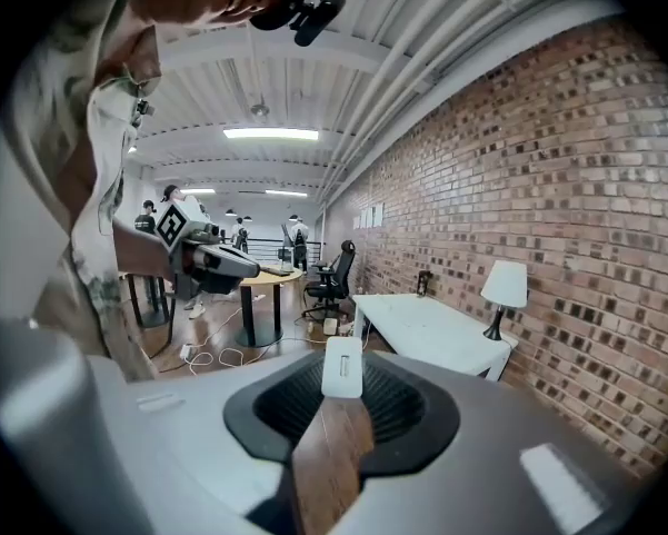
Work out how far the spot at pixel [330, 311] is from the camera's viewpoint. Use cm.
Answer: It's roughly 237.0 centimetres from the lens.
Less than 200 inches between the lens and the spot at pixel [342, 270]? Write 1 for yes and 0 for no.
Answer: 1
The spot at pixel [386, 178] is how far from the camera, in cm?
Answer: It's roughly 182.0 centimetres from the lens.
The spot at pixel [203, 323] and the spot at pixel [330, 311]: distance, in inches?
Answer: Approximately 65.2 inches.
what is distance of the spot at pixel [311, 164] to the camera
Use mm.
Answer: Maybe 3409 millimetres.
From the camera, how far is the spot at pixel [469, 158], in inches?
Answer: About 30.2 inches.
